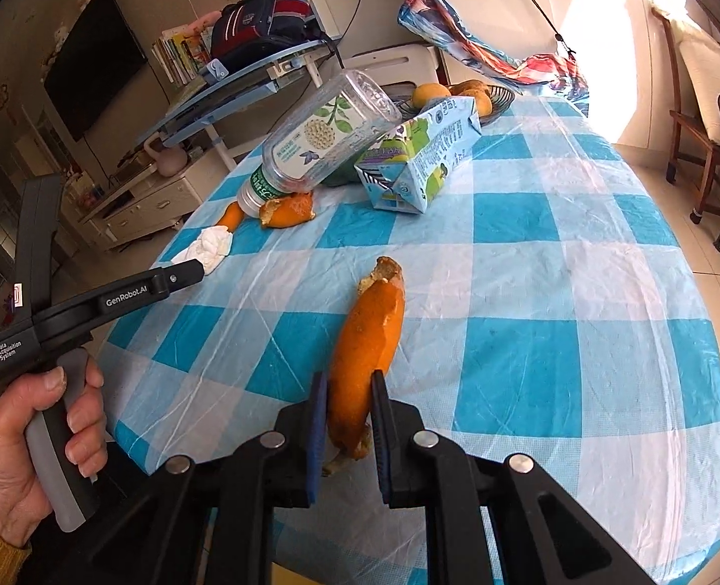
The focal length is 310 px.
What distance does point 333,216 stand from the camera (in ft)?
0.789

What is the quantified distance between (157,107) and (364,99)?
1860 mm

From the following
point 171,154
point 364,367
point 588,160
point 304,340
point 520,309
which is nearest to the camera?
point 364,367

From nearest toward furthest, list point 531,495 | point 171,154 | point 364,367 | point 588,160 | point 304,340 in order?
point 531,495 < point 364,367 < point 304,340 < point 588,160 < point 171,154

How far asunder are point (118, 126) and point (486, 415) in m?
2.409

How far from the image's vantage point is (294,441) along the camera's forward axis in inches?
2.87

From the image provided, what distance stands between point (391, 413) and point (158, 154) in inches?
62.61

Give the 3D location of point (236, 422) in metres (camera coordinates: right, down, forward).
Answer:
(-0.064, 0.067, 0.140)

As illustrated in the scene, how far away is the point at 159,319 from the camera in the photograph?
228 mm

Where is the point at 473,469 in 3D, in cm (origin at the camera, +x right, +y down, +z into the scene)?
(3.0, 4.5, 6.6)

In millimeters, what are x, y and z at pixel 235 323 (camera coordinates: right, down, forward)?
(-83, 20, 193)

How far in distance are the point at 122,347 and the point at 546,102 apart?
0.554m

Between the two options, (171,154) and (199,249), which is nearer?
(199,249)

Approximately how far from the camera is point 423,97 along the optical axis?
320 mm

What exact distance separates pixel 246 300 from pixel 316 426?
146 millimetres

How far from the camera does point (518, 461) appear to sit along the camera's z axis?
6.1 centimetres

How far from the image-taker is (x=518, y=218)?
17.4 cm

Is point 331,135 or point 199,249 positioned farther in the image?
point 199,249

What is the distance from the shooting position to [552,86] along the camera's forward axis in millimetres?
645

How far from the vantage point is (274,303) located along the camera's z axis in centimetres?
19.4

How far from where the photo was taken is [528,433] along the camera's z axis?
3.77 inches

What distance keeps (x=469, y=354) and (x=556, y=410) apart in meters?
0.047
